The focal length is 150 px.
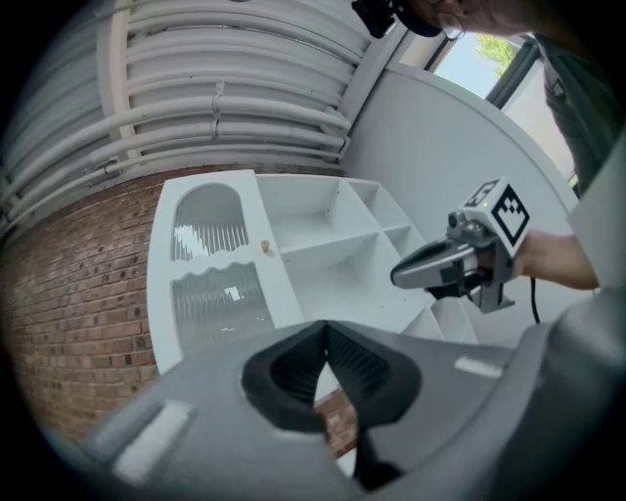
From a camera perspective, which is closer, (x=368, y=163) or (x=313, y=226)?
(x=313, y=226)

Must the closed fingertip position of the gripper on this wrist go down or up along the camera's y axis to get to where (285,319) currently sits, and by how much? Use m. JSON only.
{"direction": "down", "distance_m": 0.085}

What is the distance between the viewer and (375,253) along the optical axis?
574 millimetres

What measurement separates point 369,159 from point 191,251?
140.9 centimetres

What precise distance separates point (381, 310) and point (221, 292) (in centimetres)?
61.4

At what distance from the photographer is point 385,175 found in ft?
3.52

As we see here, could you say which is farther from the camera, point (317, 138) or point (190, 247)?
point (317, 138)

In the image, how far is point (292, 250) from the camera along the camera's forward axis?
1.221 ft

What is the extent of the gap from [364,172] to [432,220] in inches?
28.97

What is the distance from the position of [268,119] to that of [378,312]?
1521 mm

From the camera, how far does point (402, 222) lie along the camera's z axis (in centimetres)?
73.1

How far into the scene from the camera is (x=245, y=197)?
1.265 ft

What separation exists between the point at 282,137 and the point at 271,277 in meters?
1.03

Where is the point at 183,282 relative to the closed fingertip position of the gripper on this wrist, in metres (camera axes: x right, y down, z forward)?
(-0.281, 0.015, 0.125)

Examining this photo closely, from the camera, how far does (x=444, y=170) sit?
0.70 m

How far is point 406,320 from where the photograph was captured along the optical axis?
0.49 m

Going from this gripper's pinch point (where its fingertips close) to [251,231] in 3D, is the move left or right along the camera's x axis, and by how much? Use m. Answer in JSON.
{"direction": "left", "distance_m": 0.168}

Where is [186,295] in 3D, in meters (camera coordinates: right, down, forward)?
(-0.262, 0.093, 0.230)

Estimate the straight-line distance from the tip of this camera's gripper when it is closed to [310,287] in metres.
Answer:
0.49

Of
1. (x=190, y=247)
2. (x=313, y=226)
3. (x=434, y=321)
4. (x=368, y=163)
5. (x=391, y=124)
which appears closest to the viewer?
(x=190, y=247)

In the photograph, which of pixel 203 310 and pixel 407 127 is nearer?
pixel 203 310

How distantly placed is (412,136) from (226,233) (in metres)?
1.28

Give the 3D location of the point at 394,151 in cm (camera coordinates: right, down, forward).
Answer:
(59.8, -75.8, 94.8)

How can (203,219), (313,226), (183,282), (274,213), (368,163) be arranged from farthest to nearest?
(368,163) > (313,226) > (274,213) > (203,219) > (183,282)

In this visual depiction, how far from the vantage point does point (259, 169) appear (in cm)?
97.6

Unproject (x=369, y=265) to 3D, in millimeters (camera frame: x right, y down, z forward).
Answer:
(222, 74, 612)

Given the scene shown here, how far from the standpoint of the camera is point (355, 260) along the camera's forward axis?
0.68m
